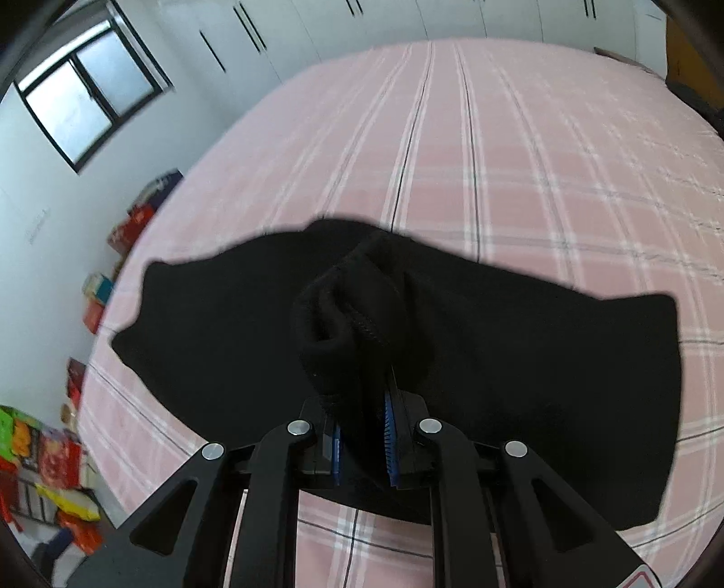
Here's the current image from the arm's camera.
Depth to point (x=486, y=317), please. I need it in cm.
17.7 cm
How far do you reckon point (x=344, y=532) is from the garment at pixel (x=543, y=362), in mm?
177 mm
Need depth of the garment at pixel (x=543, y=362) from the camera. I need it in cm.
15.2 cm
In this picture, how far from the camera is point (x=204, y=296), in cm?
26.9 cm
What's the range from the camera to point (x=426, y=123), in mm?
338 mm
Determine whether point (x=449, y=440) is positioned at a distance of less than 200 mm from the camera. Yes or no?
yes
